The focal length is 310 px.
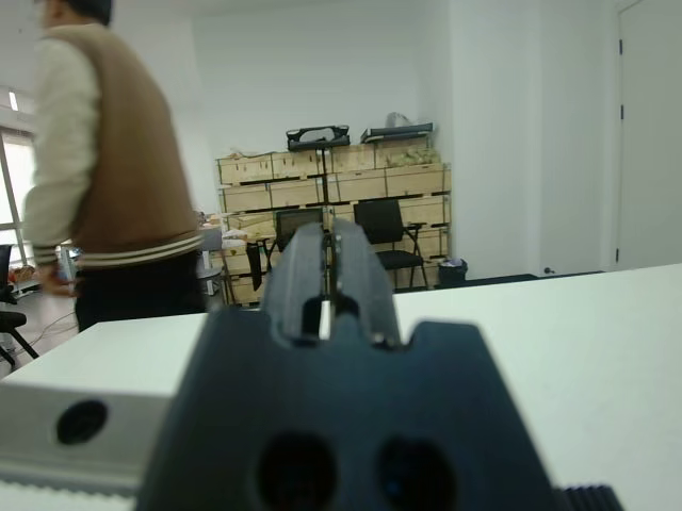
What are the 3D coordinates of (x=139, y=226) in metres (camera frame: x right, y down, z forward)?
(-0.430, -0.072, 0.724)

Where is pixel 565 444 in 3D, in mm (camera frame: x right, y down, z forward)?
(192, 150, 247)

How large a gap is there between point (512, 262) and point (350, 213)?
1381 mm

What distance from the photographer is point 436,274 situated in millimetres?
2695

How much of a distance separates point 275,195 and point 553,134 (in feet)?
7.274

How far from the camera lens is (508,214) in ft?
8.164

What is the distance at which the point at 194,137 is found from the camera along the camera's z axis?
3107 mm

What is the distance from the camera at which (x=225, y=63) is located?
2.836m

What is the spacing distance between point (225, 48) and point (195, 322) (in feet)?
10.012

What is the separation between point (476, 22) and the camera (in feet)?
7.374

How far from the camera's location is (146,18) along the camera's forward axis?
2.893m

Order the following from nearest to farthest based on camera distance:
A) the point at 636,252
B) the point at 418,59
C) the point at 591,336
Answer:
1. the point at 591,336
2. the point at 636,252
3. the point at 418,59

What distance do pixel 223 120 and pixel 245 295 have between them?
164.6cm

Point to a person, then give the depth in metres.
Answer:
(106,170), 0.674 metres

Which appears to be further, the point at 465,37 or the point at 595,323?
the point at 465,37

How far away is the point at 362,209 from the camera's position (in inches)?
98.05

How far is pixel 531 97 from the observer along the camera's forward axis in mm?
2311

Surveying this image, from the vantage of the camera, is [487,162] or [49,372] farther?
[487,162]
